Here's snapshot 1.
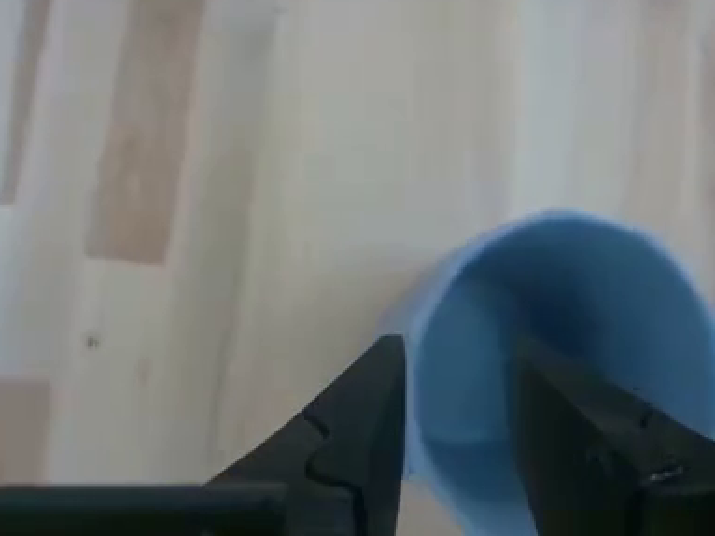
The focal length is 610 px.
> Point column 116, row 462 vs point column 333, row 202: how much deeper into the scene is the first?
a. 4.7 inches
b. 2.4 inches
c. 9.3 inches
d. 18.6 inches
a. 4.7 inches
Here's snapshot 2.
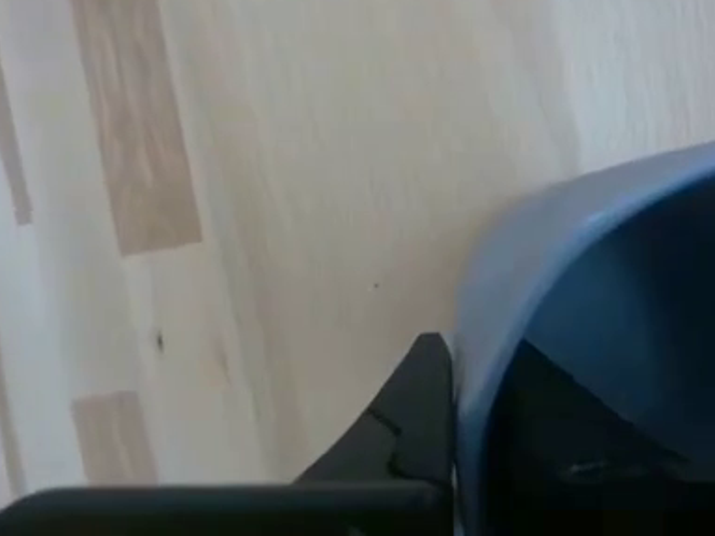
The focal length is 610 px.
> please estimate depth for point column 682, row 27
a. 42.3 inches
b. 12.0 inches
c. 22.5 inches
b. 12.0 inches
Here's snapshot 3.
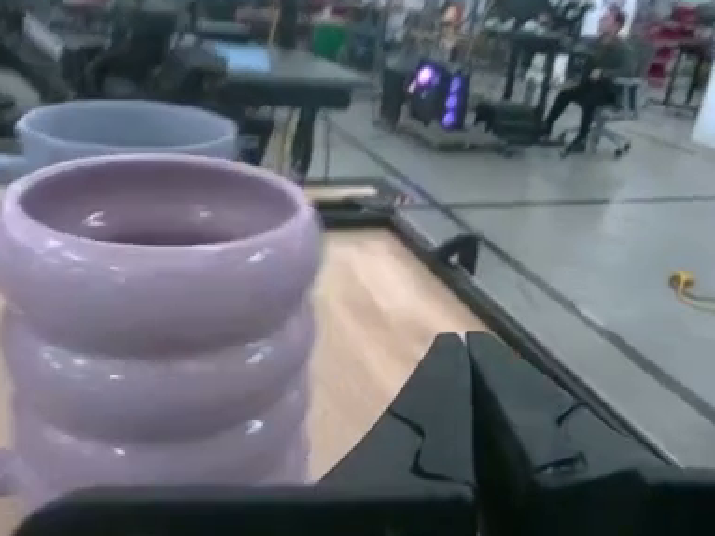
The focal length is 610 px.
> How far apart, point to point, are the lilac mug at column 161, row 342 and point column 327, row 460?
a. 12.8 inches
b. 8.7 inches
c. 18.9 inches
a. 12.8 inches
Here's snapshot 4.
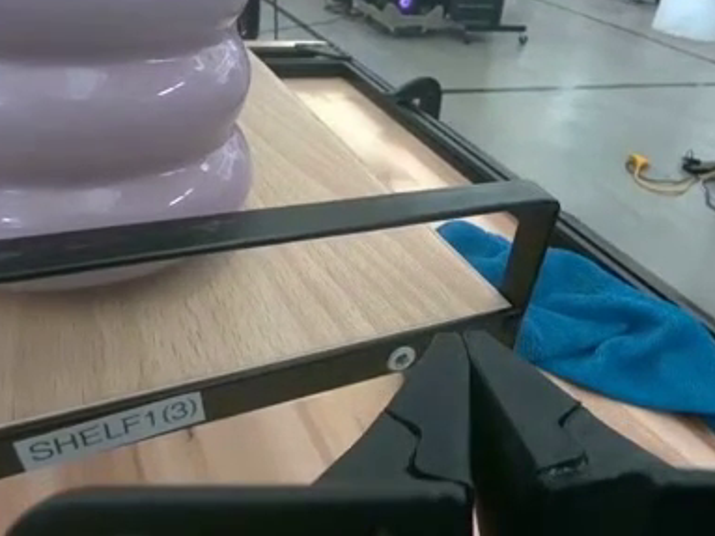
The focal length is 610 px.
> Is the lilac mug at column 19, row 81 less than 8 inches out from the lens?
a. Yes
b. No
a. Yes
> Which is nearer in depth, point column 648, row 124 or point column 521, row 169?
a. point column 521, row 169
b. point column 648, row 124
a. point column 521, row 169
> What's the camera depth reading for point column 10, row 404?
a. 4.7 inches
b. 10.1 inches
a. 4.7 inches
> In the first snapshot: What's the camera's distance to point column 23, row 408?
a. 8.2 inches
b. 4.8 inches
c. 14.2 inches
c. 14.2 inches
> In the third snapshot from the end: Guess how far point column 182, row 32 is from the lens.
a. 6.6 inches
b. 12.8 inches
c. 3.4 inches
b. 12.8 inches
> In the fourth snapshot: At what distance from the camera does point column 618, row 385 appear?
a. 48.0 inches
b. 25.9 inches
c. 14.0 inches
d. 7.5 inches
c. 14.0 inches
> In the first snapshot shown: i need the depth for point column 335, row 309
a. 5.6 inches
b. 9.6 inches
b. 9.6 inches
